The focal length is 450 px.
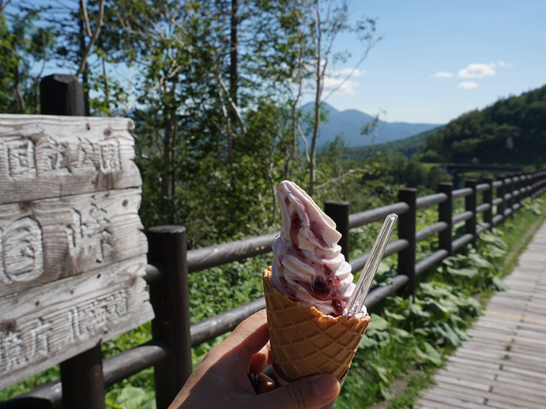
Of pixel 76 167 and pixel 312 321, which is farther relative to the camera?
pixel 76 167

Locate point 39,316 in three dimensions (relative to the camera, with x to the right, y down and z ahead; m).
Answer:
(-0.79, 0.38, 1.46)

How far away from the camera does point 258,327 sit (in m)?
1.30

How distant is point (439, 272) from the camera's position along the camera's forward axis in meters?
5.49

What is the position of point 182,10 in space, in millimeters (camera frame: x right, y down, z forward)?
(-2394, -5146, 11532)

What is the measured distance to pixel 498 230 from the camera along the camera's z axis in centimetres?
876

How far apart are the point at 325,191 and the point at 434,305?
8.36m

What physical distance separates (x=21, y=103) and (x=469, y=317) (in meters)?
8.21

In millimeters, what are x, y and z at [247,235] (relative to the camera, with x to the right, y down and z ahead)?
(-516, 614, 8873)

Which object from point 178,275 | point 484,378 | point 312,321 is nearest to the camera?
point 312,321

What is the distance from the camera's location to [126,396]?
270 centimetres

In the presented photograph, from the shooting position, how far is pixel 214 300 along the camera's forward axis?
501 cm

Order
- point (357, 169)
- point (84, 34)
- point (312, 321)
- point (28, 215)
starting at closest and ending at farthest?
point (312, 321) < point (28, 215) < point (357, 169) < point (84, 34)

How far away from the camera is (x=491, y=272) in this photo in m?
6.08

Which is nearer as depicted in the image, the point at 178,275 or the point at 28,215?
the point at 28,215

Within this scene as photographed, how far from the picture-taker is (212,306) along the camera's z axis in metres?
4.65

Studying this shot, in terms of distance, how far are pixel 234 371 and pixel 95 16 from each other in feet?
50.4

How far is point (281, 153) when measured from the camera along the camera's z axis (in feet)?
36.0

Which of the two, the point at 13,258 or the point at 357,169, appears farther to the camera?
the point at 357,169

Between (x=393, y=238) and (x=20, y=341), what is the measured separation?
5.78 m

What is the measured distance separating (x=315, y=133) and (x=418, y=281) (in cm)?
708

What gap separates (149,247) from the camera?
215 centimetres

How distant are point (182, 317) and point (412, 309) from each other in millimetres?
2627
